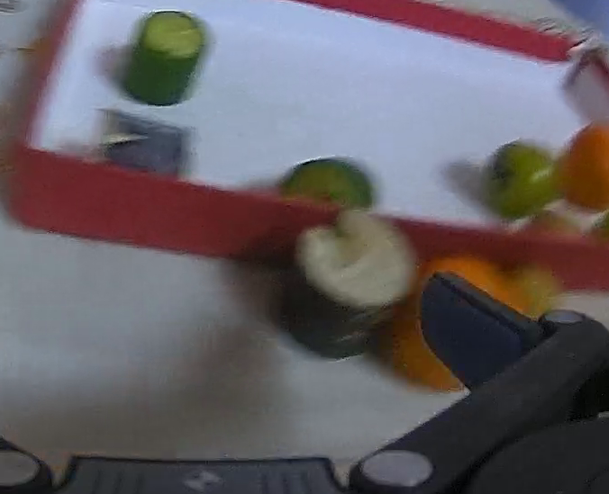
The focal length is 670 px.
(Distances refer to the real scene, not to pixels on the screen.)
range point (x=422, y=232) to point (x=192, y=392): 8.8 cm.
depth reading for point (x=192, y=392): 18.2 cm.
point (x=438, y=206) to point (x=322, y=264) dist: 10.7 cm.
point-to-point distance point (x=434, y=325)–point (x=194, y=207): 9.2 cm.
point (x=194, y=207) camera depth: 20.0 cm.
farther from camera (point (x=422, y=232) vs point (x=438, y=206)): Point (x=438, y=206).
